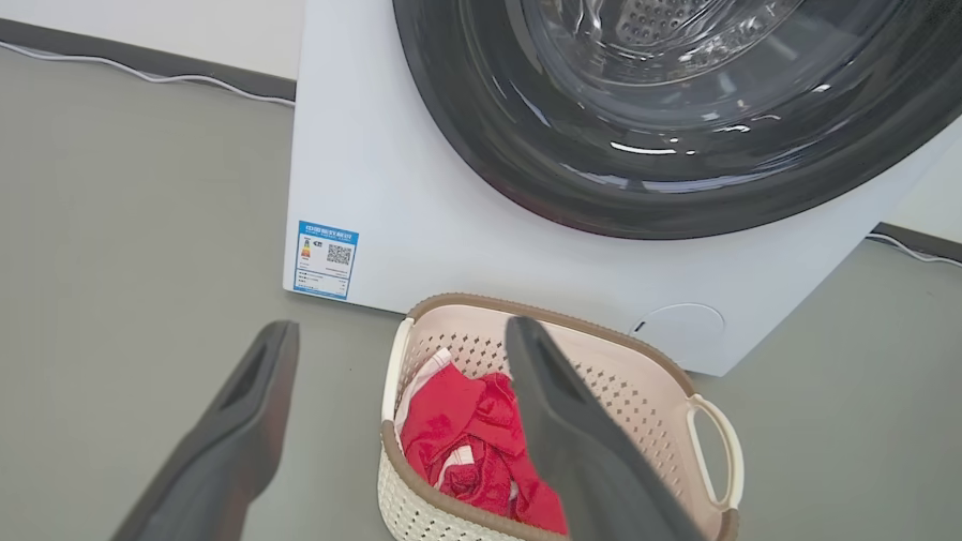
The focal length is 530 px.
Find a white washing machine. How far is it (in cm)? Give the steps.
Pixel: (642, 77)
Edges: (295, 130), (961, 130)
Size in pixels = 961 - 295 = 666 px
Actual size ≈ 60.4 cm
Depth = focal length * actual size / size in pixels = 530 * 60.4 / 666 = 48.1 cm
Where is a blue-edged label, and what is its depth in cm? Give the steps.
Pixel: (328, 243)
Edges: (297, 255), (352, 266)
Size in pixels = sqrt((352 - 297)^2 + (266 - 255)^2) = 56 px
Actual size ≈ 6.2 cm
Depth = focal length * actual size / size in pixels = 530 * 6.2 / 56 = 58.7 cm
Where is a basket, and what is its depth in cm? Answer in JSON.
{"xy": [461, 536], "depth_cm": 39.3}
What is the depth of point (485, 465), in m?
0.499
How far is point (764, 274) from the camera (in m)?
0.559
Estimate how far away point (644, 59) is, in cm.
46.0
